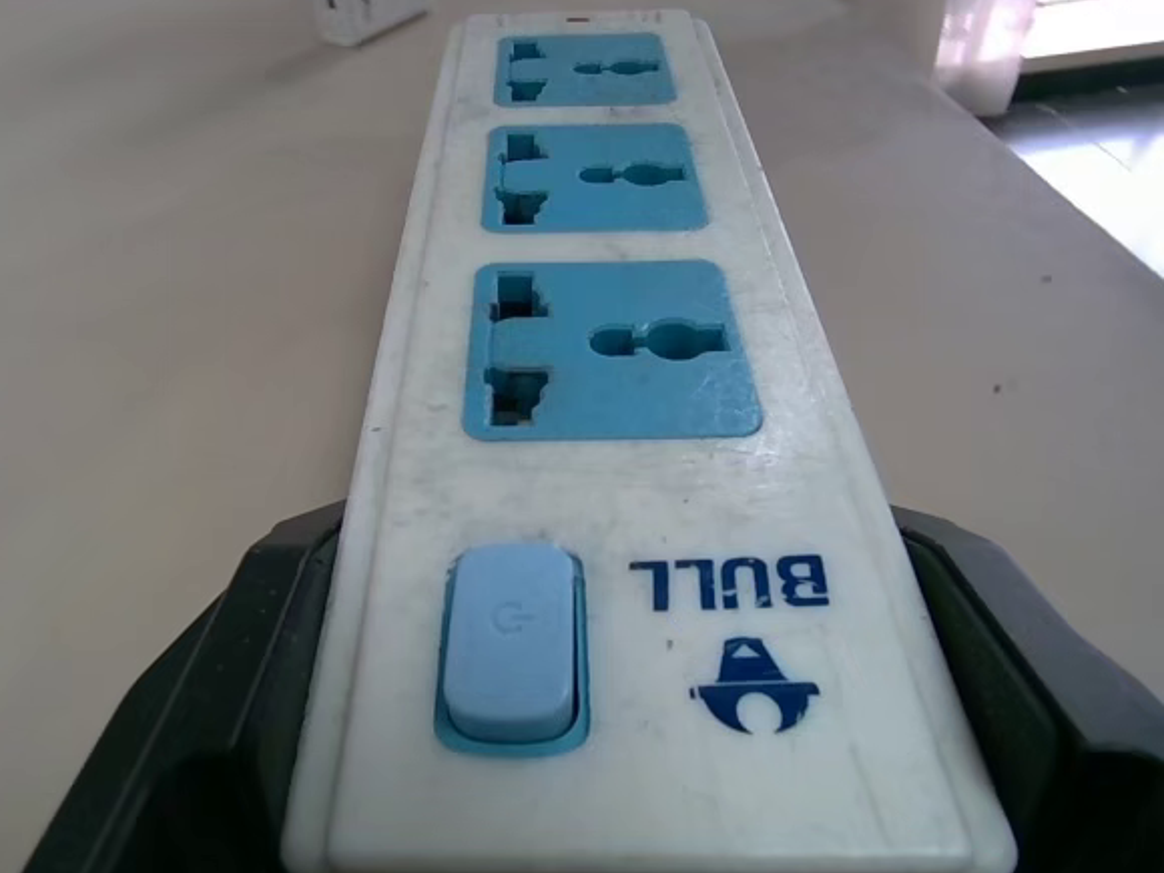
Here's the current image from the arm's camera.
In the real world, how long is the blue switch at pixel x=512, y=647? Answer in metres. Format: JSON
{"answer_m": 0.018}
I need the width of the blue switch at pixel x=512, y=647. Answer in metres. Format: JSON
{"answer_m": 0.012}
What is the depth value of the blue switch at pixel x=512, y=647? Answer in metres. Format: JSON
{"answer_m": 0.065}
